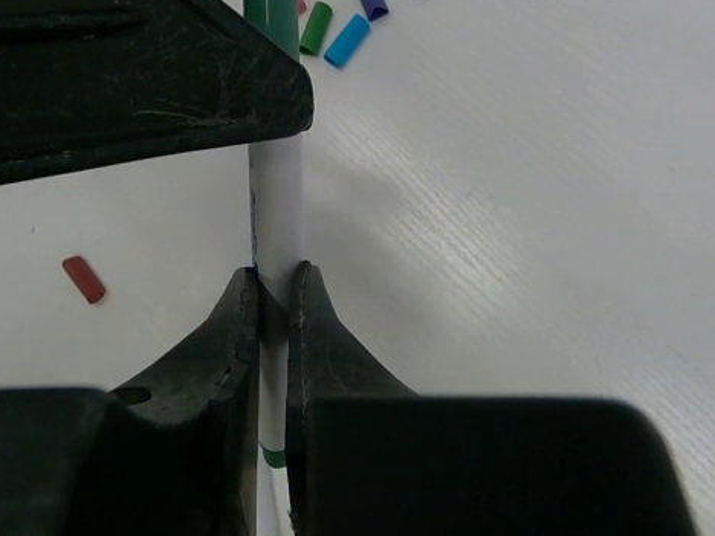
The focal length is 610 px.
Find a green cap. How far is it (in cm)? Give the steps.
Position in the image: (321, 14)
Endpoints: (307, 54), (324, 4)
Span in the image = √((324 - 307)² + (54 - 4)²) = 53 px
Real span ≈ 3.2 cm
Depth = focal length · real span / span in the image = 610 · 3.2 / 53 = 36.8 cm
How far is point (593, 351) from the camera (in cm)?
26.9
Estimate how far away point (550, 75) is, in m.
0.305
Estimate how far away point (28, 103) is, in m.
0.099
